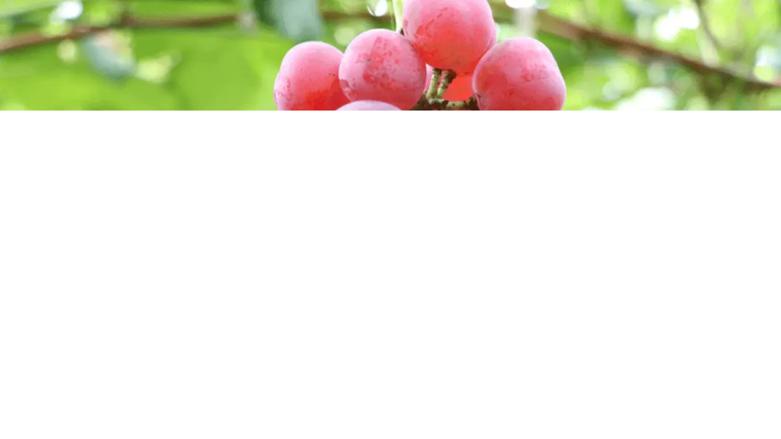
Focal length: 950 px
1. Quick one: the pink grape at <519, 78> or the brown branch at <644, 51>, which is farther out from the camera?
brown branch
2. Planning a pinch grasp on the pink grape at <519, 78>: how wide is it in cm? Number only.
2.6
3. what's the real distance the pink grape at <519, 78> to the brown branch at <644, 51>
Measure in cm. Number only.
33.7
